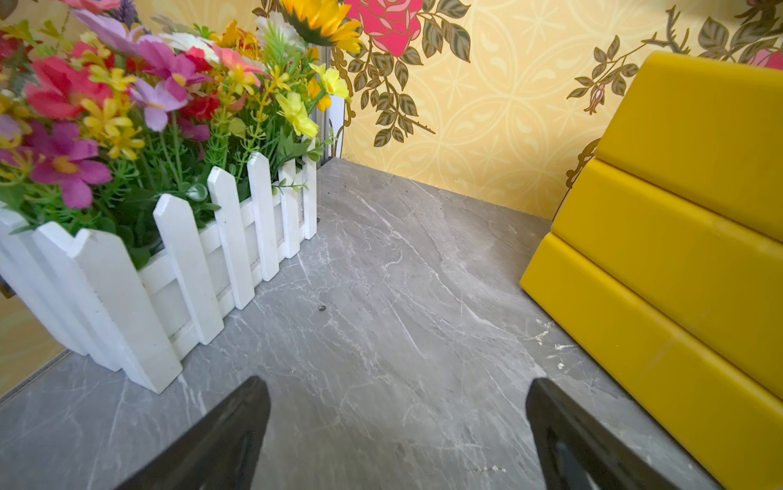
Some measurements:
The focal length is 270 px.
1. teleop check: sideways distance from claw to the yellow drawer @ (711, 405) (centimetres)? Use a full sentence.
Lining my fingers up with the yellow drawer @ (711, 405) takes a sideways move of 22.1 centimetres right.
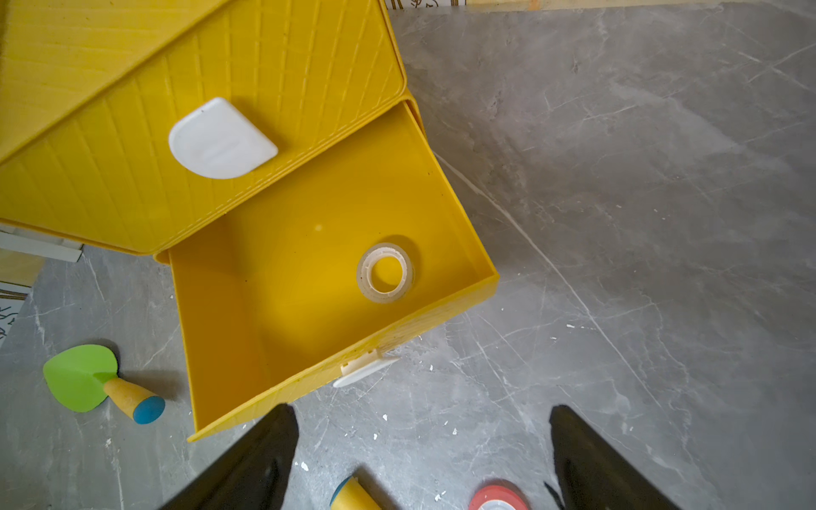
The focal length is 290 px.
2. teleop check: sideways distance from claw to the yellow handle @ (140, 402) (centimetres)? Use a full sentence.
Lining my fingers up with the yellow handle @ (140, 402) takes a sideways move of 27.7 centimetres left.
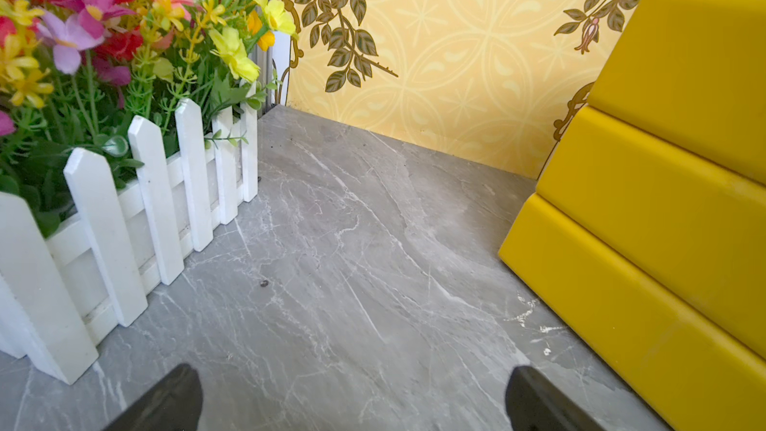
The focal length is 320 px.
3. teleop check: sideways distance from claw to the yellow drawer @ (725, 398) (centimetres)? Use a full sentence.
Lining my fingers up with the yellow drawer @ (725, 398) takes a sideways move of 22.0 centimetres right.
